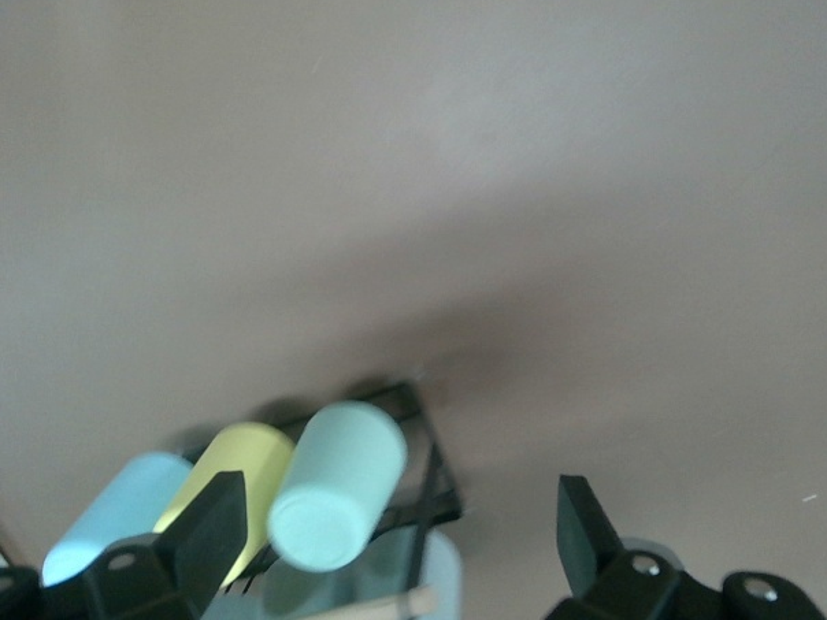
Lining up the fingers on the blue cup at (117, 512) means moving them 19.4 cm to the left and 9.8 cm down.
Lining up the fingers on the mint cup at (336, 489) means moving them 4.5 cm to the left and 6.0 cm down.
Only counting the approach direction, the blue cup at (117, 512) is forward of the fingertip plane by 16.1 cm.
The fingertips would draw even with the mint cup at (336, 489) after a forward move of 11.6 cm.
